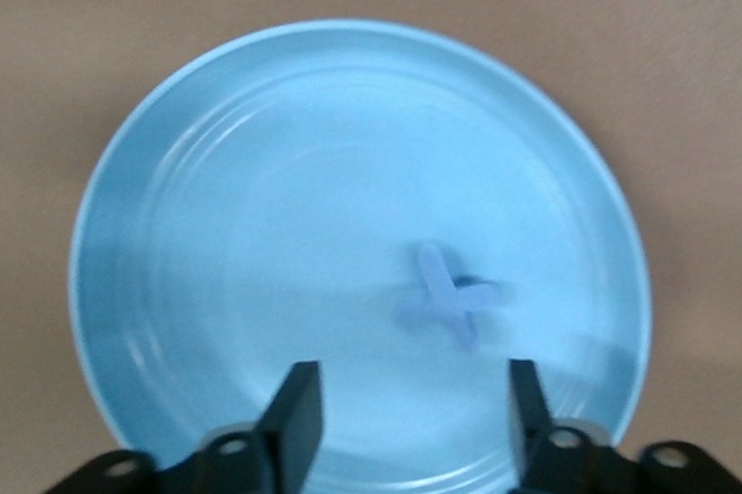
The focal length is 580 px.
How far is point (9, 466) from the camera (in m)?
0.251
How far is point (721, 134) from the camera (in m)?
0.202
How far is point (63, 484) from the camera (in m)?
0.102
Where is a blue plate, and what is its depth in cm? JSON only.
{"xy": [321, 168], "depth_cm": 21.3}
